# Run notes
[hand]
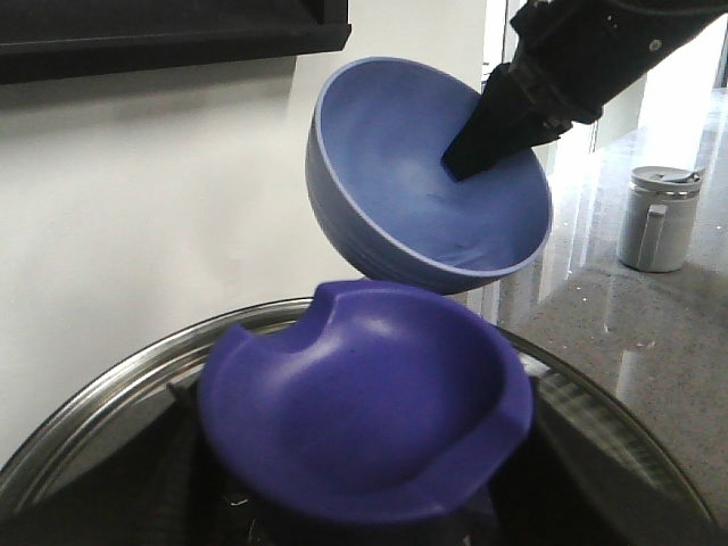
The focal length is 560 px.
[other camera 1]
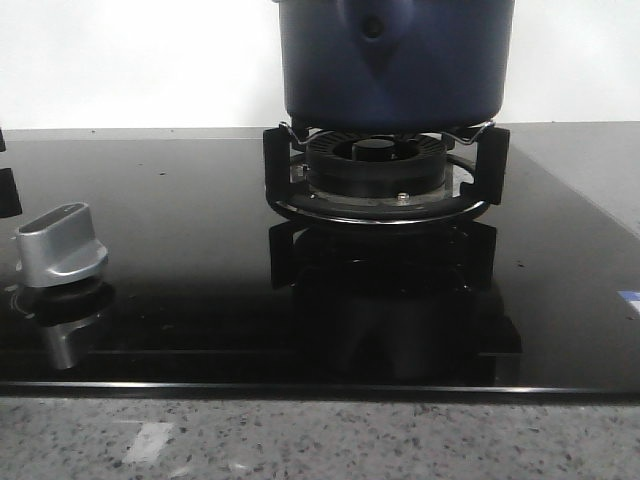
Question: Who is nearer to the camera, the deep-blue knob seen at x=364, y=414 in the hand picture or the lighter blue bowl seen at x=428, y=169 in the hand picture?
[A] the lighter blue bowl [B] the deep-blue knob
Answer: [B]

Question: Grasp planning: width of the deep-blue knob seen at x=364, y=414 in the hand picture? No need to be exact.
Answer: 2 inches

